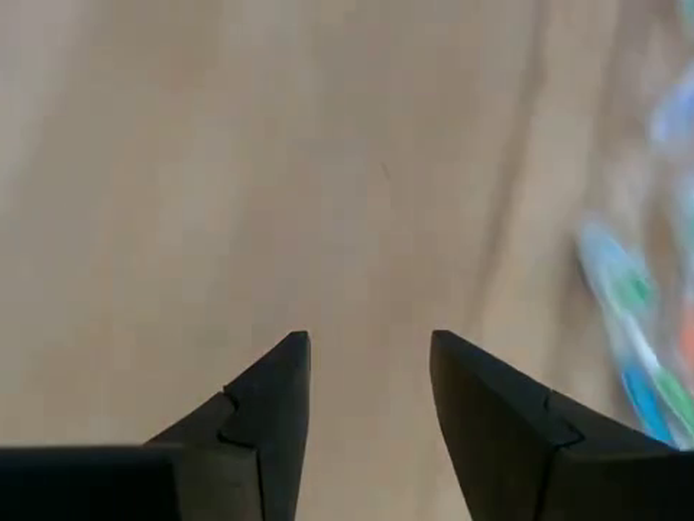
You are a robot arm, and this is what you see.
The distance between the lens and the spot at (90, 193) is 16.1 centimetres.
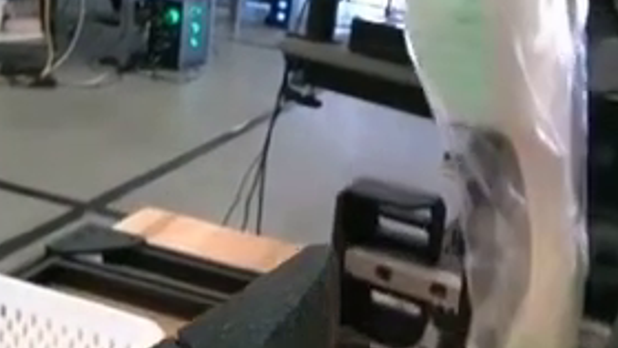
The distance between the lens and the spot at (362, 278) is 24.4 centimetres.
